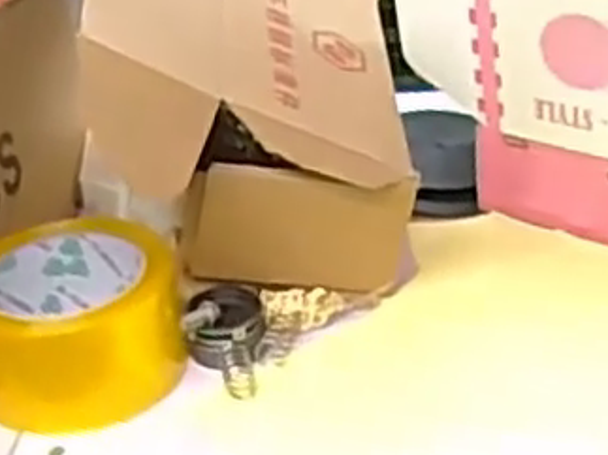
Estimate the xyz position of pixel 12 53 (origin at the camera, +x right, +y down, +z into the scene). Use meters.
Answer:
(-0.150, -0.090, 0.627)

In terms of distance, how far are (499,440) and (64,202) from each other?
0.301 metres

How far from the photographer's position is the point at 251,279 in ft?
1.977

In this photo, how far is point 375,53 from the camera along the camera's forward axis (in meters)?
0.665

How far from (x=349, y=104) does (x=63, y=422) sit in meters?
0.207

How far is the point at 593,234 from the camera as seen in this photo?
2.181 feet

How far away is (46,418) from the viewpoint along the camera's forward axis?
1.882ft

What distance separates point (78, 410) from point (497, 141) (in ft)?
0.877

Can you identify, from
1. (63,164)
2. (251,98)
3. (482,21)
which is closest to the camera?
(251,98)

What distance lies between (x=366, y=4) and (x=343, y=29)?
45 mm

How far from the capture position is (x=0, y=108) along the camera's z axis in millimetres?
627

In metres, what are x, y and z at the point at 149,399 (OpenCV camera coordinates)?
(-0.072, 0.081, 0.573)

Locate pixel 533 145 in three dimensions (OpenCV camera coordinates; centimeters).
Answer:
(12.2, -4.4, 65.9)

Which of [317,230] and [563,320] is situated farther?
[563,320]

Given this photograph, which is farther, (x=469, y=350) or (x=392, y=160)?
(x=469, y=350)

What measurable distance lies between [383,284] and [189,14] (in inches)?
6.51

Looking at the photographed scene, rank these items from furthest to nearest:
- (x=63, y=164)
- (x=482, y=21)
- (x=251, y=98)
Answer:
(x=63, y=164) → (x=482, y=21) → (x=251, y=98)

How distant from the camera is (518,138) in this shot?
659 millimetres

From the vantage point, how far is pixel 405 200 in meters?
0.589

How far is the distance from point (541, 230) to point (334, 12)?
0.168m

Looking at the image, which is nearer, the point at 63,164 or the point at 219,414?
the point at 219,414

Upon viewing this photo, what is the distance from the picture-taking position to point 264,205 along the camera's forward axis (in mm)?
570

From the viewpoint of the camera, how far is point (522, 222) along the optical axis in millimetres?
696
